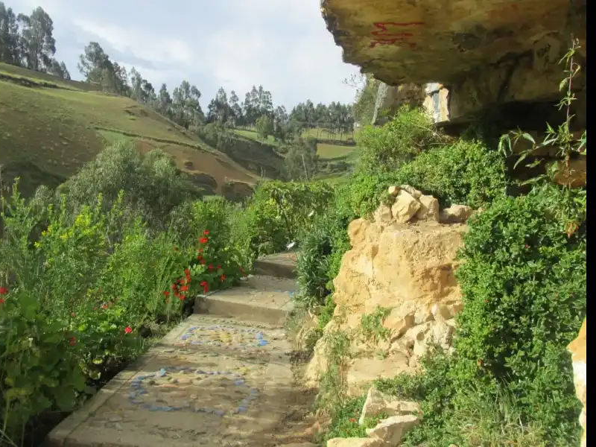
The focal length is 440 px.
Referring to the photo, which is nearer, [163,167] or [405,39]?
[405,39]

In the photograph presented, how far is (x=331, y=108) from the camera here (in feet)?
241

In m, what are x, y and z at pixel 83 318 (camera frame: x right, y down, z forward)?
(-1.81, 0.80, 3.65)

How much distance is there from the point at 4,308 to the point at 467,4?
3.60 meters

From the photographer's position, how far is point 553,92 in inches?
168

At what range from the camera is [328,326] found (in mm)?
4555

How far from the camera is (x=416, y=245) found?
3.57 meters

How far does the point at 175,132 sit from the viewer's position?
1899 inches

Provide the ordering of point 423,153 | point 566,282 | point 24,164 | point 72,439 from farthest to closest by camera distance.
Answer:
point 24,164, point 423,153, point 72,439, point 566,282

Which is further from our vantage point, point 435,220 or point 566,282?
point 435,220

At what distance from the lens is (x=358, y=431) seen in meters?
2.55

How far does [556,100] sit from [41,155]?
31390 mm

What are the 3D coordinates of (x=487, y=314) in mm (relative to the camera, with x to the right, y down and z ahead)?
(1043, 498, 2440)

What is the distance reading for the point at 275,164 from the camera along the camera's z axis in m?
59.2

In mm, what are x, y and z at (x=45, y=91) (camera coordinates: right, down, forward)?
(-26872, -14044, 46038)

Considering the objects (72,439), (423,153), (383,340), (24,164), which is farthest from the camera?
(24,164)

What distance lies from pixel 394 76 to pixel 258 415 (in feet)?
12.0

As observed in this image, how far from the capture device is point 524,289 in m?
2.37

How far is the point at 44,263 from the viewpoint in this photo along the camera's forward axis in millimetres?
3834

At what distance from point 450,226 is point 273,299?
3446mm

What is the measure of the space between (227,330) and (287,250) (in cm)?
533

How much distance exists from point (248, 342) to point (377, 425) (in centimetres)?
288
